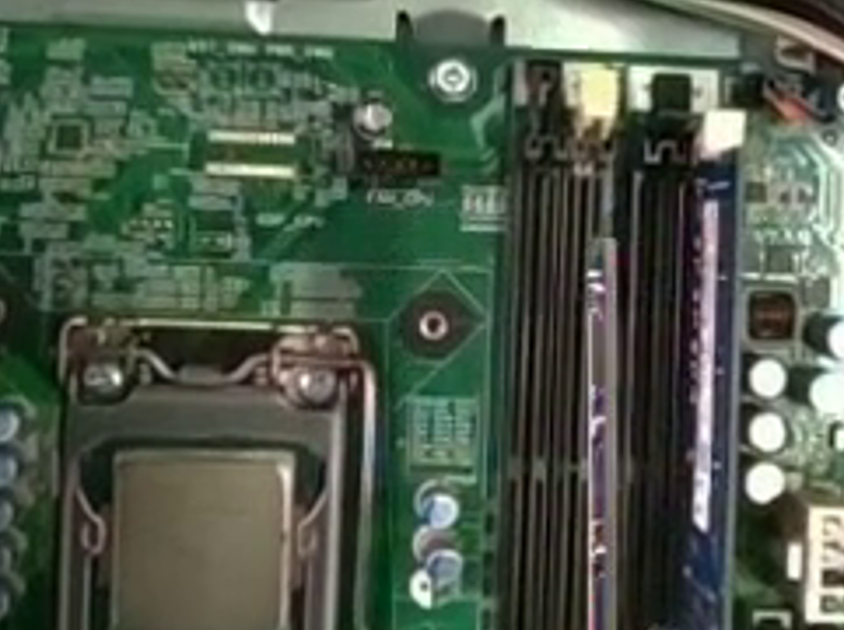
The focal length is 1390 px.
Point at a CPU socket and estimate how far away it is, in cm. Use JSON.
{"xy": [208, 530], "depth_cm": 23.2}
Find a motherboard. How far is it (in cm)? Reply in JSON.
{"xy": [78, 456], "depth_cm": 23.1}
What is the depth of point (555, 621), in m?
0.24
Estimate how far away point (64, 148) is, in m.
0.24
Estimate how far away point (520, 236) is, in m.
0.24
